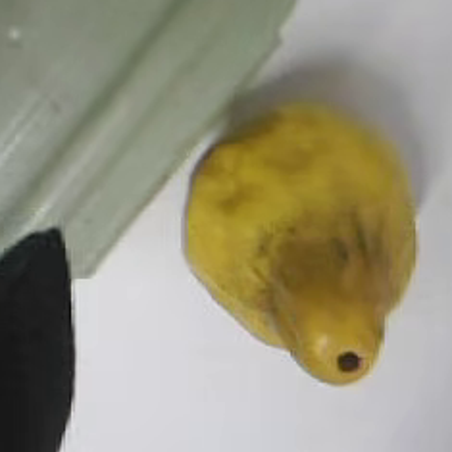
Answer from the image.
Q1. will need to grip the pear near (x=306, y=235), how wide is it
A1. 6.7 cm

Q2. Let me know the depth of the pear near (x=306, y=235).
A2. 24.5 cm

